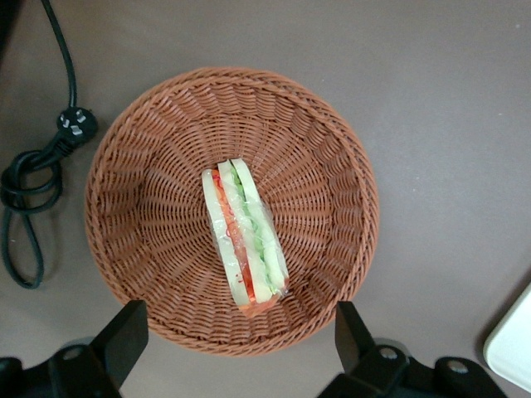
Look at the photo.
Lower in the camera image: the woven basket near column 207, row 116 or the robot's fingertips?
the robot's fingertips
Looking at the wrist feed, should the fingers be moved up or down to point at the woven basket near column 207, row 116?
up
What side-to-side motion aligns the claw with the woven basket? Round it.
5 centimeters left
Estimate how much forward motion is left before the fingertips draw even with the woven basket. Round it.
20 centimeters
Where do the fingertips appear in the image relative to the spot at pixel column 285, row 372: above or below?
above
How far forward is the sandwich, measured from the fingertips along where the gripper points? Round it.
11 centimeters
